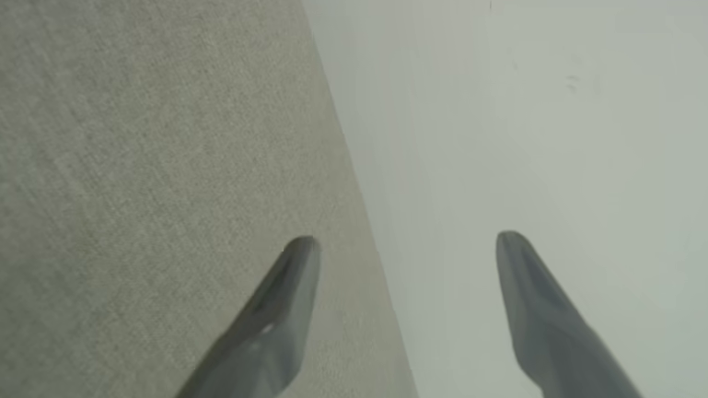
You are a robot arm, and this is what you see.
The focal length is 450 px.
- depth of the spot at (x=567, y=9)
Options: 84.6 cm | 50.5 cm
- 50.5 cm
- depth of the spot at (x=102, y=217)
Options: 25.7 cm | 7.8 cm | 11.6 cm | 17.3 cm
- 17.3 cm
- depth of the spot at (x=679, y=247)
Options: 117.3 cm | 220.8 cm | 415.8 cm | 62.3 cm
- 62.3 cm
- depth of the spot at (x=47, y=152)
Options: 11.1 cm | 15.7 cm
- 15.7 cm
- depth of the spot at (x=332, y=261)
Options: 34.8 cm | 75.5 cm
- 34.8 cm
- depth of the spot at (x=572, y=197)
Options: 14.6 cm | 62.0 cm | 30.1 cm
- 62.0 cm
